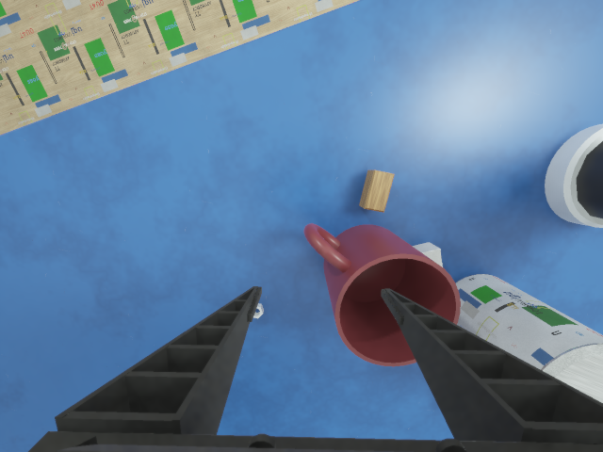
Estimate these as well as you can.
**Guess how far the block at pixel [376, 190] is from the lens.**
It's roughly 21.1 cm from the lens.

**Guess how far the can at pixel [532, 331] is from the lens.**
It's roughly 17.0 cm from the lens.

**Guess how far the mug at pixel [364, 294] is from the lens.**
It's roughly 25.2 cm from the lens.

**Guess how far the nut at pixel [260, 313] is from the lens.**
It's roughly 25.4 cm from the lens.

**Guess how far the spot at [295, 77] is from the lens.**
It's roughly 21.3 cm from the lens.

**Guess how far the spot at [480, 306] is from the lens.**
It's roughly 21.2 cm from the lens.

